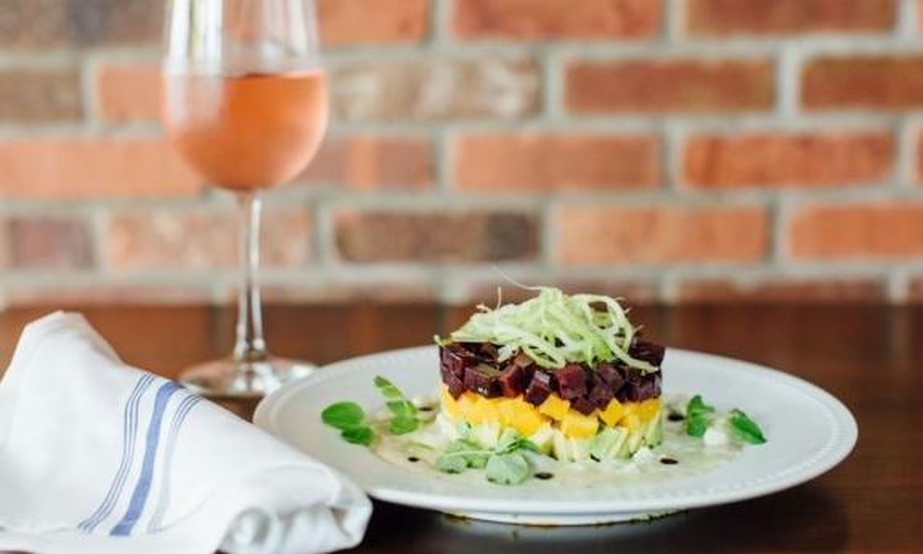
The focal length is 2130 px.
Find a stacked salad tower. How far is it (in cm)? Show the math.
Location: (554, 378)
Edges: (440, 363), (660, 391)
Apparent span = sqrt((660 - 440)**2 + (391 - 363)**2) = 222 px
Real span ~ 10.8 cm
Depth = focal length * real span / apparent span = 2130 * 10.8 / 222 = 103.6 cm
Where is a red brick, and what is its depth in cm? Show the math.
Location: (788, 159)
Edges: (684, 162), (893, 154)
Apparent span = sqrt((893 - 684)**2 + (162 - 154)**2) = 209 px
Real span ~ 17.2 cm
Depth = focal length * real span / apparent span = 2130 * 17.2 / 209 = 175.3 cm
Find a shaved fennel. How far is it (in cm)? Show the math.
Location: (556, 329)
Edges: (437, 338), (633, 334)
Apparent span = sqrt((633 - 437)**2 + (338 - 334)**2) = 196 px
Real span ~ 9.7 cm
Depth = focal length * real span / apparent span = 2130 * 9.7 / 196 = 105.4 cm
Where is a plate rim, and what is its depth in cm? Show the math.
Location: (605, 505)
Edges: (254, 423), (846, 456)
Apparent span = sqrt((846 - 254)**2 + (456 - 423)**2) = 593 px
Real span ~ 27.2 cm
Depth = focal length * real span / apparent span = 2130 * 27.2 / 593 = 97.7 cm
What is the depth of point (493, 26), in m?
1.720
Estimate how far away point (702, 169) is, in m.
1.757
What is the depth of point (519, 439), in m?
1.015
